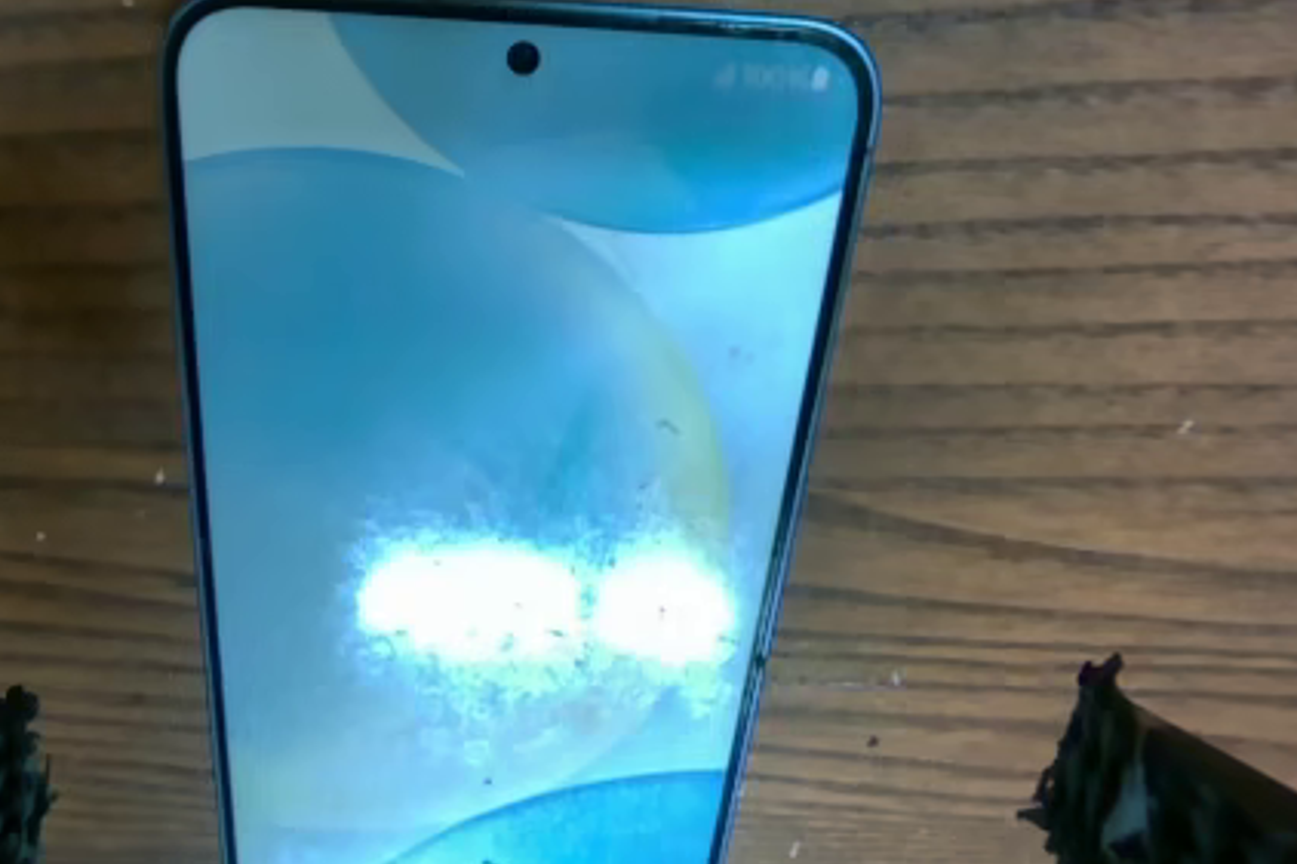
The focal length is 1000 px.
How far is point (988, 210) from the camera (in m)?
0.119
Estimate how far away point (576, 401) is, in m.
0.118
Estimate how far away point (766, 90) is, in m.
0.103
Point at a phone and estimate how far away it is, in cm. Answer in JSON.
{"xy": [517, 198], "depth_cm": 10.8}
